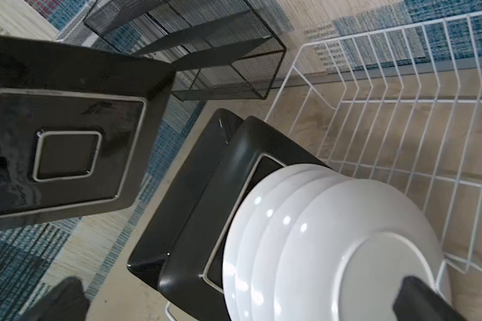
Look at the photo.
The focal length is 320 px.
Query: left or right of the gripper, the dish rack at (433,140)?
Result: right
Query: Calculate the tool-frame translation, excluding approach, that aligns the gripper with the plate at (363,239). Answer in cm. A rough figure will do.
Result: right: 11 cm, then down: 13 cm
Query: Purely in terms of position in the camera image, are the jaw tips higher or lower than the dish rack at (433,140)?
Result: lower
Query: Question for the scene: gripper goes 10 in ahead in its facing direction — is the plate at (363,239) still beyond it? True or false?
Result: false
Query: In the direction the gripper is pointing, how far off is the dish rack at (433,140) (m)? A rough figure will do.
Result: 0.32 m
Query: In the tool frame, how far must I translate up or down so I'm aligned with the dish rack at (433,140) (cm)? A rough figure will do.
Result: down: 14 cm
